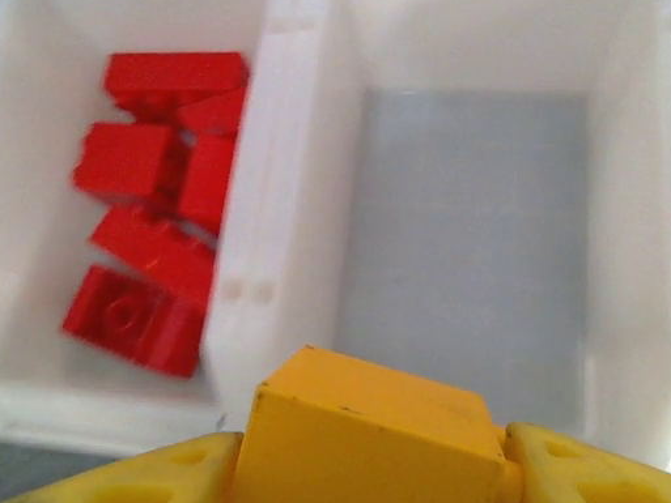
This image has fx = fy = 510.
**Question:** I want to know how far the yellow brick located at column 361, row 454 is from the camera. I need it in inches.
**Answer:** Approx. 3.0in.

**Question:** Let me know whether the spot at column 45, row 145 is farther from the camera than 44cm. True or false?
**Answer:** False.

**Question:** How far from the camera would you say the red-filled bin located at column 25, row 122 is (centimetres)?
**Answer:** Approx. 20.7cm.

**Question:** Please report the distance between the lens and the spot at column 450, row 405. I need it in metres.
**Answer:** Approx. 0.091m.

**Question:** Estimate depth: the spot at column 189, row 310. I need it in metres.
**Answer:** Approx. 0.211m.

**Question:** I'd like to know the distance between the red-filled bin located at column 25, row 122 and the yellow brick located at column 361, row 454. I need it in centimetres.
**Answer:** Approx. 19.8cm.

